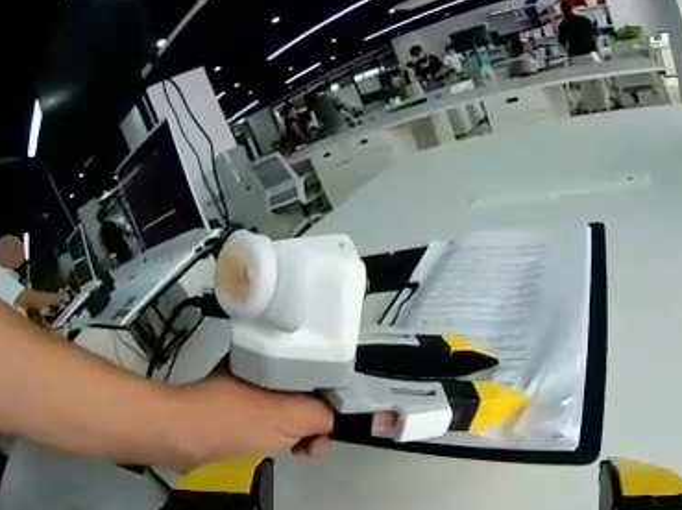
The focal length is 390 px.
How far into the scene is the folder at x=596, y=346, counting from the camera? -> Measured from the camera, the folder at x=596, y=346 is 23.9 centimetres away.
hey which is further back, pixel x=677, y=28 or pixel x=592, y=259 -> Comparing how far pixel x=677, y=28 and pixel x=592, y=259 are from the camera, the farther is pixel x=677, y=28.
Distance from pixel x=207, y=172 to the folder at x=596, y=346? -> The folder at x=596, y=346 and pixel x=207, y=172 are 454.8 centimetres apart.
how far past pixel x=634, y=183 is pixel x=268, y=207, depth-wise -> From the viewpoint, pixel x=268, y=207 is farther than pixel x=634, y=183 by approximately 322.4 centimetres.
